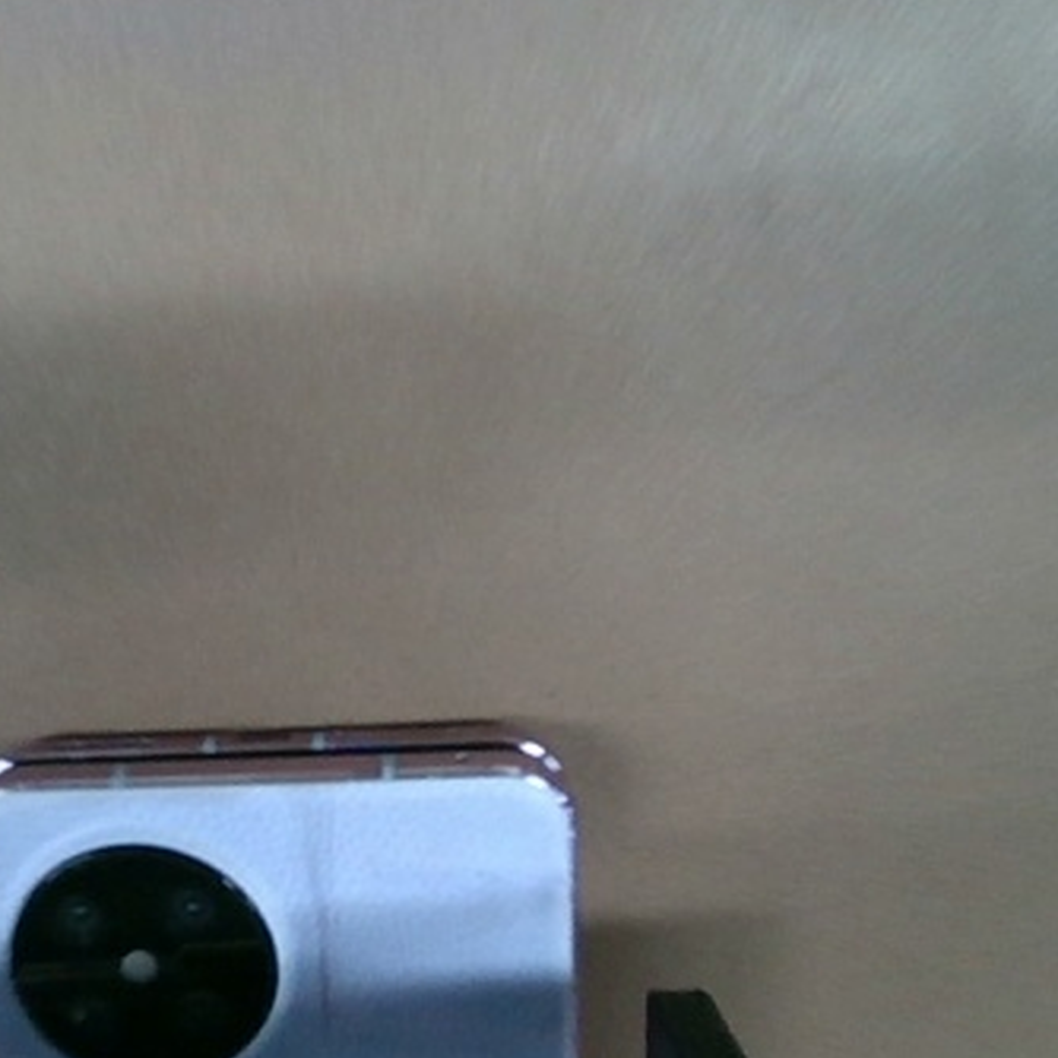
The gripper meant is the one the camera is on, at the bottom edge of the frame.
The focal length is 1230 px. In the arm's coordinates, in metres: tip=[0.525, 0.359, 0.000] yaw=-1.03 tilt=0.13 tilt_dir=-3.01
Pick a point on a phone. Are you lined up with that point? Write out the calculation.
Phone: pixel (274, 958)
Spot straight below the gripper: (288, 1014)
Offset right in the image ~ 0.001 m
Offset up in the image ~ 0.021 m
Image right, in the arm's axes = (cos(yaw), sin(yaw)) = (cos(-1.03), sin(-1.03)) = (0.515, -0.857)
Image up, in the arm's axes = (-sin(yaw), cos(yaw)) = (0.857, 0.515)
Move = offset right * image right + offset up * image up = 0.001 * (0.515, -0.857) + 0.021 * (0.857, 0.515) = (0.019, 0.010) m
Target = tip + move = (0.525, 0.359) + (0.019, 0.010) = (0.544, 0.369) m
Length of the move = sqrt(0.019**2 + 0.010**2) = 0.021 m
Lined up (within 0.02 m)? 0.021 >= 0.02, so no
